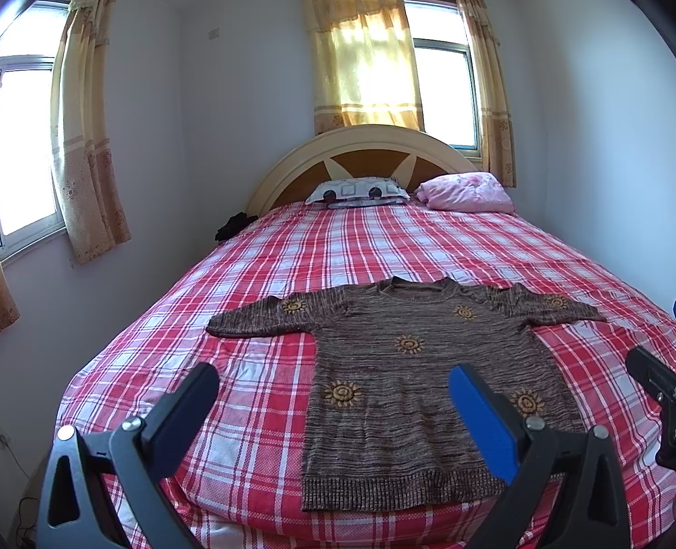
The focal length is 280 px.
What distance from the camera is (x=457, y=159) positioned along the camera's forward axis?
1717 mm

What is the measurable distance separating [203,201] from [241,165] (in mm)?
443

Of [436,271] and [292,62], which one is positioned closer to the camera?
[436,271]

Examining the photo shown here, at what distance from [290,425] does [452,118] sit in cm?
218.8

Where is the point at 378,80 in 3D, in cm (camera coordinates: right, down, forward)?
(29.2, -137.8, 158.5)

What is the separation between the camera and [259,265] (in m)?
0.86

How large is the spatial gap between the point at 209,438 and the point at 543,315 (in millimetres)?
633

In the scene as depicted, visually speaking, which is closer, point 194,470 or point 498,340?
point 194,470

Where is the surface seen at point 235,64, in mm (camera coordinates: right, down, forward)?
(-773, -1637, 1551)

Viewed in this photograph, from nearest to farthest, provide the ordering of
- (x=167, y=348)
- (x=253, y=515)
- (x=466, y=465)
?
(x=253, y=515) → (x=466, y=465) → (x=167, y=348)

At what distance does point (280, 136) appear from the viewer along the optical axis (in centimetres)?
181.0

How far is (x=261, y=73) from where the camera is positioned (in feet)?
5.24

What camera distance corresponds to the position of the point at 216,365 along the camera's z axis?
1.406 ft

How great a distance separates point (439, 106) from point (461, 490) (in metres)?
2.20

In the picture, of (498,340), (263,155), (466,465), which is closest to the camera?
(466,465)

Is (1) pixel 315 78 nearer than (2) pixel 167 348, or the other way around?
(2) pixel 167 348

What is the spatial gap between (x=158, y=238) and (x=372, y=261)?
4.905 ft

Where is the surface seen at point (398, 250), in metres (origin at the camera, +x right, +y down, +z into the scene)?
(0.198, -0.079, 0.893)

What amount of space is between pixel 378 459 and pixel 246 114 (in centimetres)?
217.2

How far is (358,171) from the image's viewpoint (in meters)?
1.84

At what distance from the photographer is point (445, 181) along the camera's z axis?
1.51 m

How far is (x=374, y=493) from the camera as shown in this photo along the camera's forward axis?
221mm

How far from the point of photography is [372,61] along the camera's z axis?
4.982ft
